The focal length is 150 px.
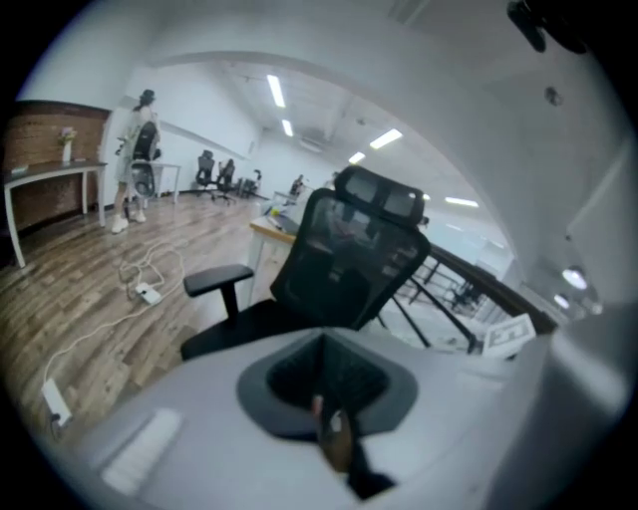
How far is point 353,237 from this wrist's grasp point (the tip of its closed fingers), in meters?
0.479

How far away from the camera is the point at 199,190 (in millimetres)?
3293

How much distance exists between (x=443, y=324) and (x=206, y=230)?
4.343 meters

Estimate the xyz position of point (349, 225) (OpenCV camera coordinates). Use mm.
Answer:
(116, -118, 562)

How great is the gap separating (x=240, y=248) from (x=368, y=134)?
165.96 inches

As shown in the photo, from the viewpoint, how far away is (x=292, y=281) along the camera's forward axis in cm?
61.5

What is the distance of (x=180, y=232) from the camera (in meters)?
1.514

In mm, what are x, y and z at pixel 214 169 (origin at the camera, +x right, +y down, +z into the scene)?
(-2857, -2374, 3270)

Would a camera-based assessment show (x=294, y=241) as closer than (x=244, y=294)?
Yes

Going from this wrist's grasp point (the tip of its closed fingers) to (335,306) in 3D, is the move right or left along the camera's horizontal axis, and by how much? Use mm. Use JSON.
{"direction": "right", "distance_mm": 55}

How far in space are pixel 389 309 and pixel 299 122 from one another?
5.722m

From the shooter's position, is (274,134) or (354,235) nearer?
(354,235)

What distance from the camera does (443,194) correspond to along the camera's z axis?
12.423 feet

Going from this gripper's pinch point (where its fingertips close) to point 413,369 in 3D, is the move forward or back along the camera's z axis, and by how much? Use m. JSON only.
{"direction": "back", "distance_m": 0.063}

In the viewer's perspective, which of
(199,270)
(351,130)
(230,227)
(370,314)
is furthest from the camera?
(351,130)

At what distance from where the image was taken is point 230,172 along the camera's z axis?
306.1cm

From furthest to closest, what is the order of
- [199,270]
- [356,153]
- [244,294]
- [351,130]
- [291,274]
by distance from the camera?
1. [356,153]
2. [351,130]
3. [199,270]
4. [244,294]
5. [291,274]

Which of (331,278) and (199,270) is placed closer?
(331,278)

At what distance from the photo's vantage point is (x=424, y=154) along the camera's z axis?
2.816m

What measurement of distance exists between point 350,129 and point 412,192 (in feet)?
14.658

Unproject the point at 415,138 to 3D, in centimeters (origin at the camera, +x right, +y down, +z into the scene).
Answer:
(215.1, -264.4, 250.3)

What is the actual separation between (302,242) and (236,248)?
156.5 centimetres

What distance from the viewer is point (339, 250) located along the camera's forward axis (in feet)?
1.867

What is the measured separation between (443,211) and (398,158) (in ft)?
8.363

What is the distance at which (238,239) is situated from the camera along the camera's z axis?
2.036 metres

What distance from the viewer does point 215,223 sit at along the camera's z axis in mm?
2178

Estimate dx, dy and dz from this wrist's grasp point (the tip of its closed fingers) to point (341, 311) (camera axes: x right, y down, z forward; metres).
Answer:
(0.078, 0.162, 0.451)
